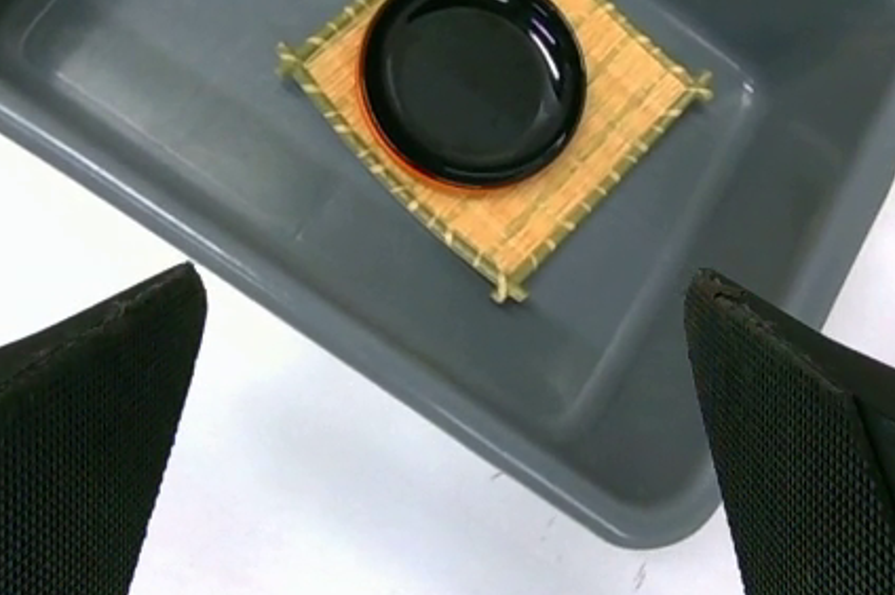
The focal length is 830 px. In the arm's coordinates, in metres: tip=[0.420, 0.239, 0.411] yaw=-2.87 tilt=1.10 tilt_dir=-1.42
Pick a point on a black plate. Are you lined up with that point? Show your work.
Black plate: pixel (471, 60)
Going straight down, the gripper lands at: (343, 329)
Error right in the picture ~ 0.087 m
Error up in the picture ~ 0.182 m
Picture right, in the arm's axes = (cos(yaw), sin(yaw)) = (cos(-2.87), sin(-2.87)) = (-0.963, -0.268)
Picture up, in the arm's axes = (-sin(yaw), cos(yaw)) = (0.268, -0.963)
Move = error right * picture right + error up * picture up = 0.087 * (-0.963, -0.268) + 0.182 * (0.268, -0.963) = (-0.035, -0.199) m
New position = tip + move = (0.420, 0.239) + (-0.035, -0.199) = (0.385, 0.040) m
Distance to move = sqrt((-0.035)**2 + (-0.199)**2) = 0.202 m
Lined up (within 0.02 m)? 0.202 >= 0.02, so no
